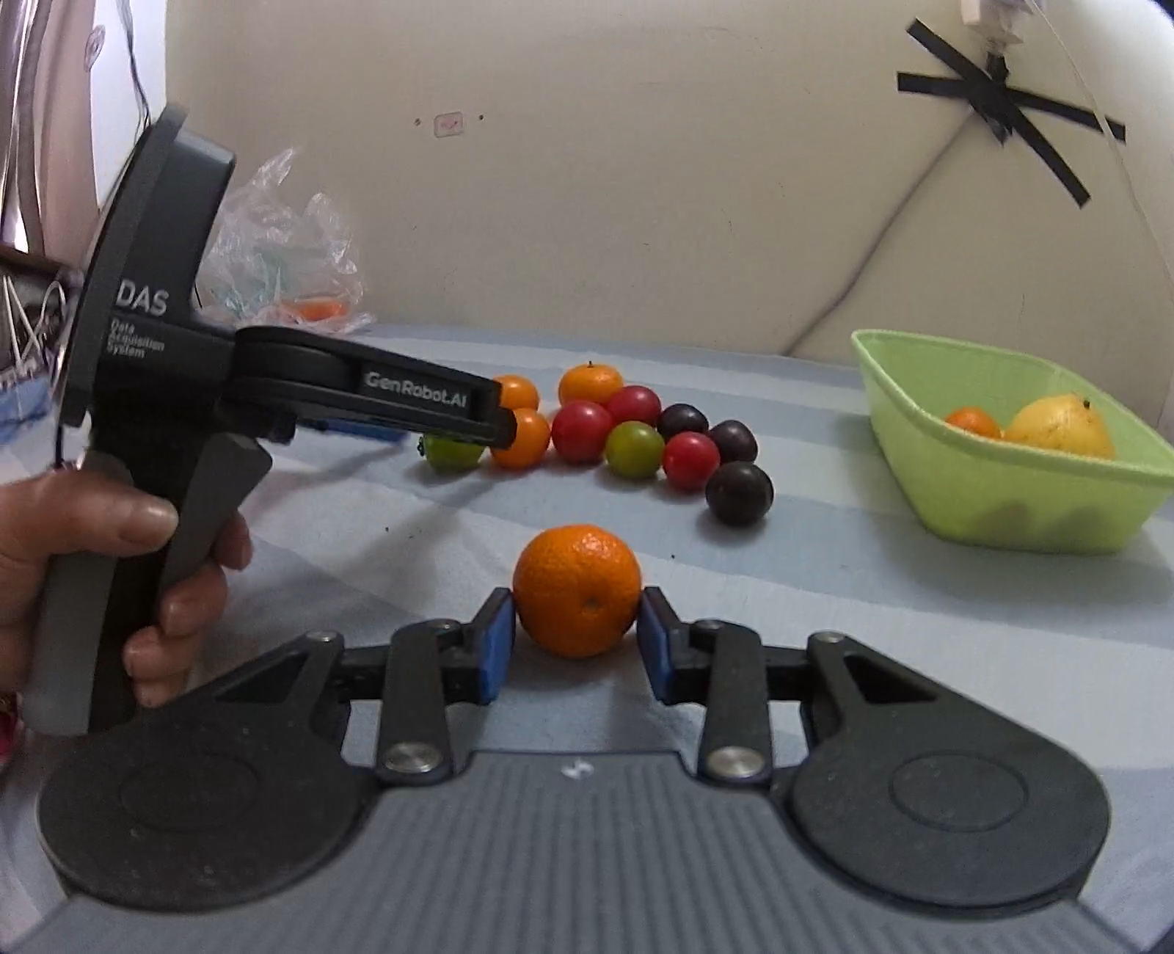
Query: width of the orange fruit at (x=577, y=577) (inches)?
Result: It measures about 1.3 in.
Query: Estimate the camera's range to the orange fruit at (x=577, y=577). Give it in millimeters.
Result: Roughly 130 mm.
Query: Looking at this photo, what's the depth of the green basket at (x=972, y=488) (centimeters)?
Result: Looks like 17.2 cm.
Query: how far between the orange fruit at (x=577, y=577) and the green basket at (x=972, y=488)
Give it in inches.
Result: Around 6.3 in, point to point.
